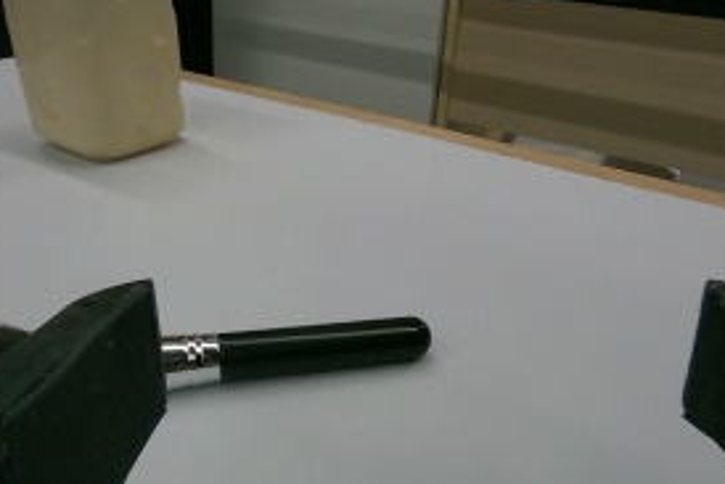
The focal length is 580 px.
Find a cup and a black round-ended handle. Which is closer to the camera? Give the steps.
Cup: at (91, 11), depth ≈ 32.5 cm
Black round-ended handle: at (289, 353), depth ≈ 20.6 cm
Depths: 20.6 < 32.5
Closer: black round-ended handle
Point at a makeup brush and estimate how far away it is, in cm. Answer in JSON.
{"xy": [242, 355], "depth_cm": 20.2}
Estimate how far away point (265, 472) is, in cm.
17.4
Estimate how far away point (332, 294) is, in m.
0.26
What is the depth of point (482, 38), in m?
1.45
